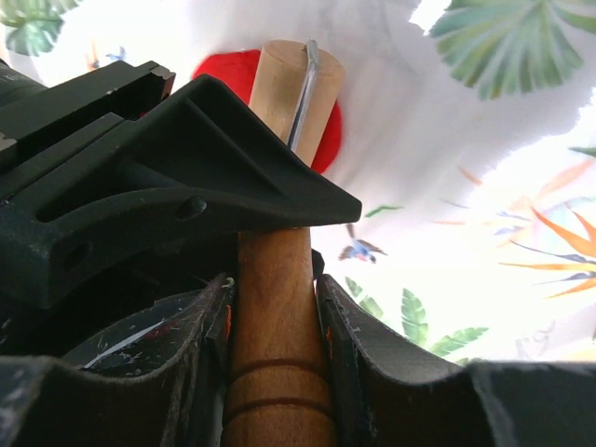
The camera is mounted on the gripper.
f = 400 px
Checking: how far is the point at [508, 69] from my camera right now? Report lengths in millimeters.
Around 187 millimeters.
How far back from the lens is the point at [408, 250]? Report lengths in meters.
Around 0.259 meters.
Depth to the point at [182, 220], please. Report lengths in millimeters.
Around 105 millimeters.
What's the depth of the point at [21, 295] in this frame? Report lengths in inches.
Around 3.1 inches.
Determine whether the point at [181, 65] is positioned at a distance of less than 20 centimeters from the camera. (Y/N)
N.
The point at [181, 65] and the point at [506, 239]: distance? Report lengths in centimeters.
Around 23.5 centimeters.
